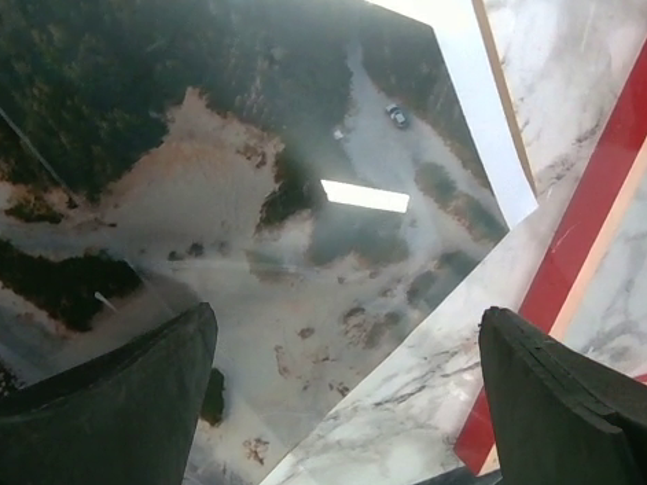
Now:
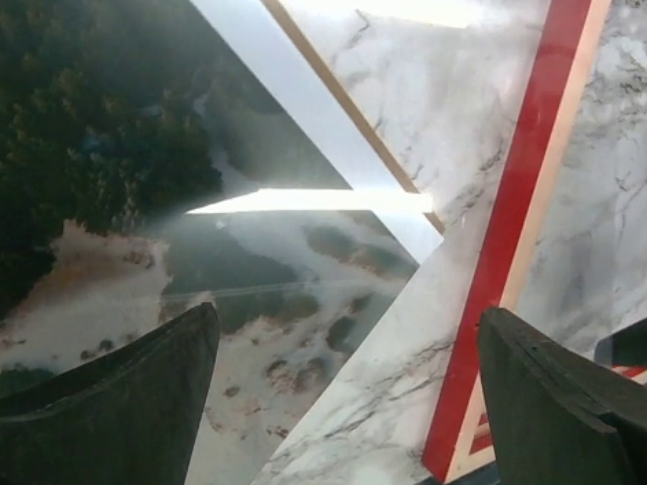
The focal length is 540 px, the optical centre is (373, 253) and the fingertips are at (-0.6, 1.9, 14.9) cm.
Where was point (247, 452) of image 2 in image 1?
[305, 406]
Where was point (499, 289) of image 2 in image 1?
[569, 277]
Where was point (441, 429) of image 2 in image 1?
[482, 417]
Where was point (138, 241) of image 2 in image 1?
[255, 132]
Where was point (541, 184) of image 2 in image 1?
[633, 173]
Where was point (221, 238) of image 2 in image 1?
[335, 151]
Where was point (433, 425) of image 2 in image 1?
[472, 412]
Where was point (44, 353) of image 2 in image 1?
[132, 245]
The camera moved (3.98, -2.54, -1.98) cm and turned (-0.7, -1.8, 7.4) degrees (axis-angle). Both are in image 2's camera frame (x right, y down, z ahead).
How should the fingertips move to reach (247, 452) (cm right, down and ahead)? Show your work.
Match in image 1: (305, 406)
Lens distortion: small
Without the rotation = (305, 406) rotated by (0.7, 1.8, -7.4) degrees = (342, 405)
Disparity in x = 342 - 247 = 95 px
Pixels from centre = 342 - 373 = -31 px
Depth = (focal length * move right - pixels from centre * move ahead) / disparity = (540 * 3.98 - (-31) * (-1.98)) / 95 = (2149.2 - 61.38) / 95 = 2087.82 / 95 = 22.0 cm
Right of the camera = (x - centre x) * depth / focal length = (247 - 373) * 22.0 / 540 = -5.1 cm
Down from the camera = (y - centre y) * depth / focal length = (452 - 253) * 22.0 / 540 = 8.1 cm
From the fingertips = (right, down, depth) - fingertips = (-5.1, 8.1, 22.0) - (-0.6, 1.9, 14.9) = (-4.5, 6.2, 7.1) cm
If I closed now, would that point be between the fingertips? no
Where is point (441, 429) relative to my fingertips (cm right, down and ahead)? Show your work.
Match in image 1: (482, 417)
Lens distortion: small
Without the rotation = (482, 417) rotated by (0.7, 1.8, -7.4) degrees = (519, 394)
Disparity in x = 519 - 441 = 78 px
Pixels from centre = 519 - 373 = 146 px
Depth = (focal length * move right - pixels from centre * move ahead) / disparity = (540 * 3.98 - 146 * (-1.98)) / 78 = (2149.2 - (-289.08)) / 78 = 2438.28 / 78 = 31.3 cm
Right of the camera = (x - centre x) * depth / focal length = (441 - 373) * 31.3 / 540 = 3.9 cm
Down from the camera = (y - centre y) * depth / focal length = (429 - 253) * 31.3 / 540 = 10.2 cm
From the fingertips = (right, down, depth) - fingertips = (3.9, 10.2, 31.3) - (-0.6, 1.9, 14.9) = (4.5, 8.3, 16.4) cm
If I closed now, would that point be between the fingertips? no
